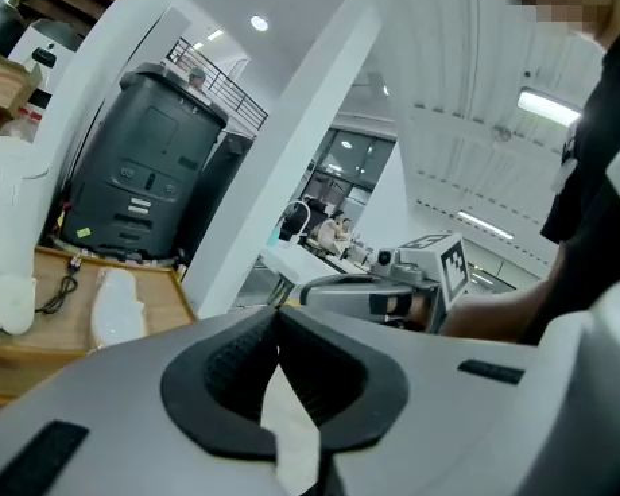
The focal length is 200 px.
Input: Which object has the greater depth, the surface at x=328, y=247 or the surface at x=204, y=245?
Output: The surface at x=328, y=247
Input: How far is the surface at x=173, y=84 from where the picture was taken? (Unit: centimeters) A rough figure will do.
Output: Roughly 55 centimetres
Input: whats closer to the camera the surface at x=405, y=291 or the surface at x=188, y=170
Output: The surface at x=405, y=291
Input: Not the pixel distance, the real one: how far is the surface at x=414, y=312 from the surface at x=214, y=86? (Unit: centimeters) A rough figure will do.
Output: Roughly 611 centimetres
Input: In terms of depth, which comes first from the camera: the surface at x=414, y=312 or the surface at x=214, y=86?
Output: The surface at x=414, y=312
